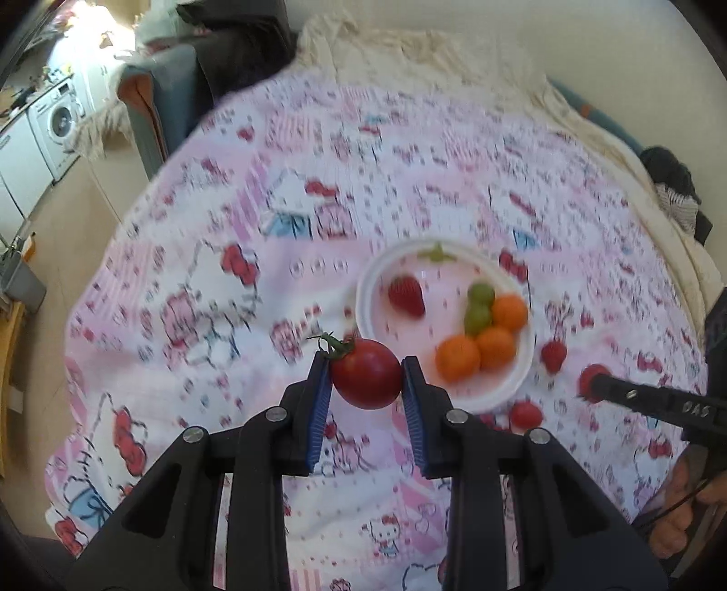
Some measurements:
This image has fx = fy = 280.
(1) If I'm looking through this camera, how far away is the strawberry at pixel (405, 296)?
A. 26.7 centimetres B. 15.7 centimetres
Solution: A
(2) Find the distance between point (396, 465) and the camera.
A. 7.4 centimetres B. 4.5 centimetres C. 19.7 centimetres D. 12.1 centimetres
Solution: C
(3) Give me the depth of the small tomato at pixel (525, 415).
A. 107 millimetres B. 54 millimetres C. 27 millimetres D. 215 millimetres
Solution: D
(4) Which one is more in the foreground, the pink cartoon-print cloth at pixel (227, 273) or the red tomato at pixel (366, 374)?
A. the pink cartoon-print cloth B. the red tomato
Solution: B
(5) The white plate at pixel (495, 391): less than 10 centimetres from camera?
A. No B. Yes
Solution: A
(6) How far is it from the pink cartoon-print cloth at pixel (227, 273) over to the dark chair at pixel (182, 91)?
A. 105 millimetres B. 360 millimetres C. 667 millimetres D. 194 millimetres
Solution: B
